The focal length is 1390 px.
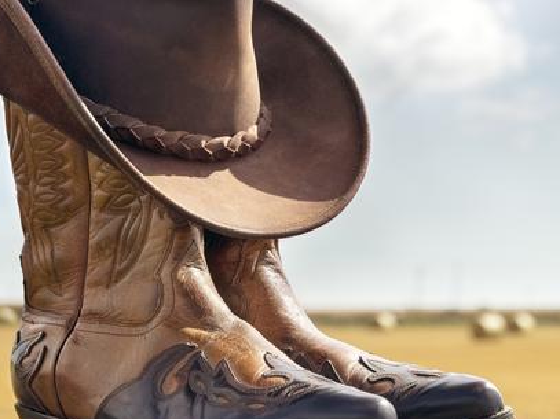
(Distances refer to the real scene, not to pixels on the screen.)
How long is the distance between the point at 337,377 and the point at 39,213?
766mm

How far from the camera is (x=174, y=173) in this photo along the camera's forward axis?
2.98 meters

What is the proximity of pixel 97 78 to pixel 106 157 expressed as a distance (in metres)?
0.28

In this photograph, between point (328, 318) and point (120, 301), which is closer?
point (120, 301)

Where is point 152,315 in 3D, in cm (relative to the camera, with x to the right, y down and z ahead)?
(-27, 22, 293)

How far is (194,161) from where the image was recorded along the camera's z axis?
3060mm

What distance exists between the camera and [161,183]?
9.58 feet

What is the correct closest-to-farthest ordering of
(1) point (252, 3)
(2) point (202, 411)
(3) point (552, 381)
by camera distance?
(2) point (202, 411)
(1) point (252, 3)
(3) point (552, 381)

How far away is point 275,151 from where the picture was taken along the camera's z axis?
3.27 meters

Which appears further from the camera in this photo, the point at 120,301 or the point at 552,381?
the point at 552,381

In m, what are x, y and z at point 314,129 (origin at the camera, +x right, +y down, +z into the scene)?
(0.08, -0.19, 3.37)

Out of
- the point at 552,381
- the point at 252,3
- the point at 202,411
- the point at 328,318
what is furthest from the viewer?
the point at 328,318

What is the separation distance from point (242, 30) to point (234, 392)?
842mm

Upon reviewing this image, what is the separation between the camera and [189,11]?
304 cm

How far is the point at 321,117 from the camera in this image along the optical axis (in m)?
3.40

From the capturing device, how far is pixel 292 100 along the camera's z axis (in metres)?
3.43

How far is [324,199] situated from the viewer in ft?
10.5

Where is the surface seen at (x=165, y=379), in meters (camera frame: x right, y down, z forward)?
(-0.24, 0.35, 2.88)

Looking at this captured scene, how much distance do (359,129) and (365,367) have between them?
62 cm

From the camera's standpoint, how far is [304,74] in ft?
11.4

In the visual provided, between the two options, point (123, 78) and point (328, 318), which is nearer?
point (123, 78)

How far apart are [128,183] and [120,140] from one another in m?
0.10

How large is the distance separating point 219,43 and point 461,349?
29537mm
